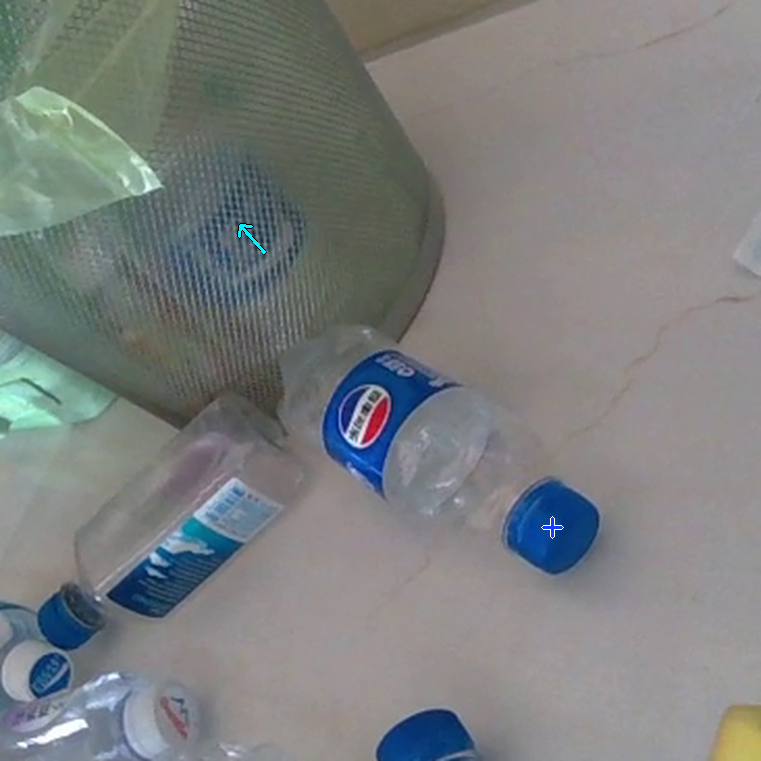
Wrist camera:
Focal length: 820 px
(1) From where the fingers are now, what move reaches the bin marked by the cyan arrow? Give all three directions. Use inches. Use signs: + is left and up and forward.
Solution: 1.1, 0.1, 10.9
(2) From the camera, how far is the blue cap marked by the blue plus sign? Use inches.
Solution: 11.0
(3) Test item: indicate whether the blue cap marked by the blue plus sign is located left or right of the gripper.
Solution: right
